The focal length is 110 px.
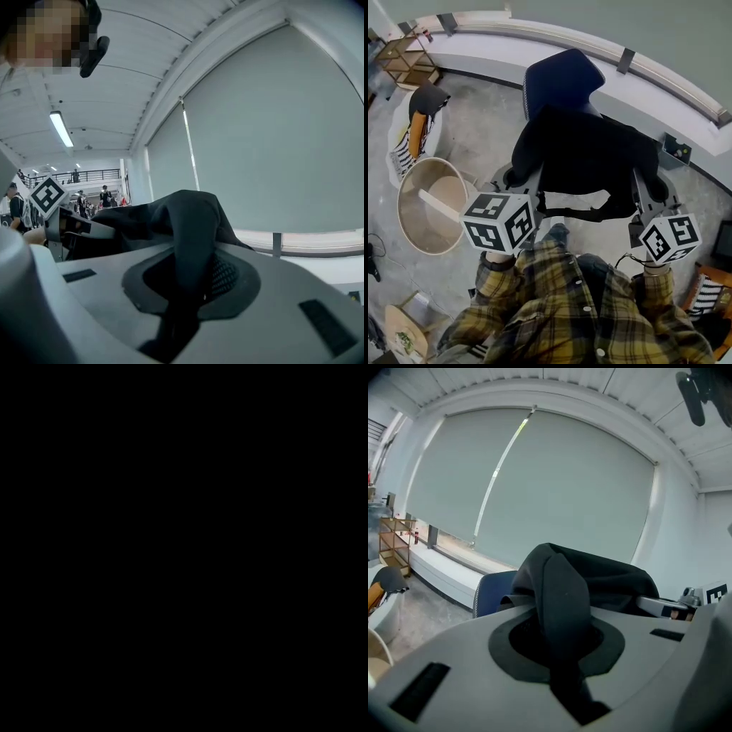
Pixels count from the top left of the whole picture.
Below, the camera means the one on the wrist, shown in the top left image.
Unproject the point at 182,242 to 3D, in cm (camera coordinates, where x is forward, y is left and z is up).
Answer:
(8.4, 0.0, -5.1)

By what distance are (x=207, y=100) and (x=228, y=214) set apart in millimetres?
1316

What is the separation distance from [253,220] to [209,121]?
3.593 ft

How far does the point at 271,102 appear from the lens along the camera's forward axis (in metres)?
0.552

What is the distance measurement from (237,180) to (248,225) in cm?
42.8

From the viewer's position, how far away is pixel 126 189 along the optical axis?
6.341 meters

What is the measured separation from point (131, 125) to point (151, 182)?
1465mm

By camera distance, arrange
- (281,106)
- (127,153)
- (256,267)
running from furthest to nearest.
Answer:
1. (127,153)
2. (281,106)
3. (256,267)

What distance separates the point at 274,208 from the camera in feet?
2.030

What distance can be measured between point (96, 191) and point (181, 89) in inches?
300.01

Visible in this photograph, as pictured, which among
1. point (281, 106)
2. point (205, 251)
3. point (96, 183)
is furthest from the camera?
point (96, 183)

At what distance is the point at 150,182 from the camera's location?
271.6cm

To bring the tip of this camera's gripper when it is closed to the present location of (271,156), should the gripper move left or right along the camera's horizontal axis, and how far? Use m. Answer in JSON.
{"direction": "right", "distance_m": 0.648}

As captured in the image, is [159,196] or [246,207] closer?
[246,207]

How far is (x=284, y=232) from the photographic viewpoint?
541 millimetres

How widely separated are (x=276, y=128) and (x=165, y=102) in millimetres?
1641

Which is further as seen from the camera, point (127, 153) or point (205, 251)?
point (127, 153)

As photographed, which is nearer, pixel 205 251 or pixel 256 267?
pixel 256 267

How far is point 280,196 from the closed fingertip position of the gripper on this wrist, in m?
0.850

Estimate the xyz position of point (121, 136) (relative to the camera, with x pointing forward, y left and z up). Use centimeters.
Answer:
(266.3, 164.9, 121.5)

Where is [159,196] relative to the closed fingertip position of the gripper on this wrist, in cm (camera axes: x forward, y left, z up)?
(221.4, 49.5, -26.0)

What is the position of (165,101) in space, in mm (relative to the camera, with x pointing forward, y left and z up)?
(1531, 290, 1299)

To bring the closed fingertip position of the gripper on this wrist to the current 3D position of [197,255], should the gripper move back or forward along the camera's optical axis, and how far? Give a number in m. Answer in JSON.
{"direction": "back", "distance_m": 0.026}

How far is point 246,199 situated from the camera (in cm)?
81.2

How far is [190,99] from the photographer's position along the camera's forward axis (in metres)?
1.315

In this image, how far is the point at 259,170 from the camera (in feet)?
2.329

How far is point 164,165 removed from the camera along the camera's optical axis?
2008 mm
